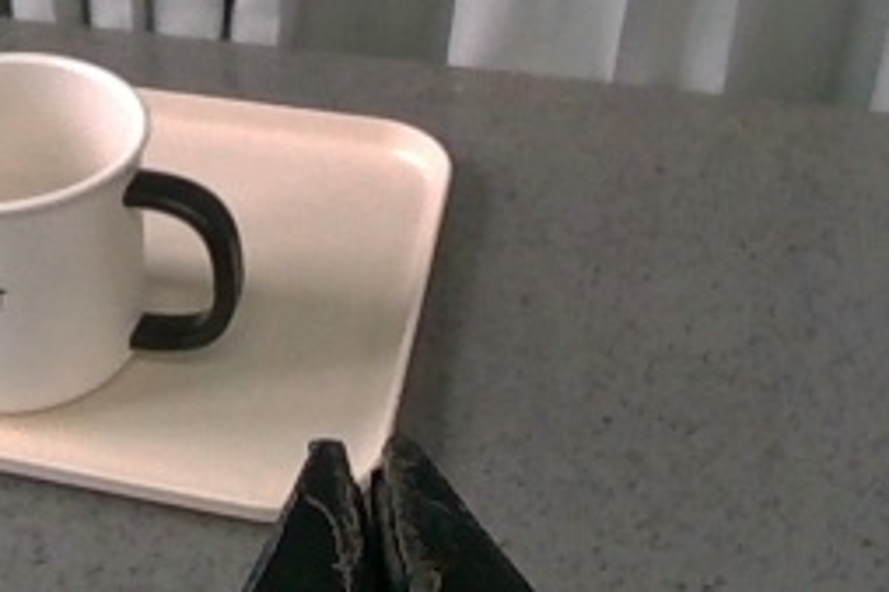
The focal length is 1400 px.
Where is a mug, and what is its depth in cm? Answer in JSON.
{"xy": [47, 281], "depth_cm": 42.3}
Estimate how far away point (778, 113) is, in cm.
62.6
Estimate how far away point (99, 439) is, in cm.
44.7
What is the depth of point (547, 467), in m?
0.44
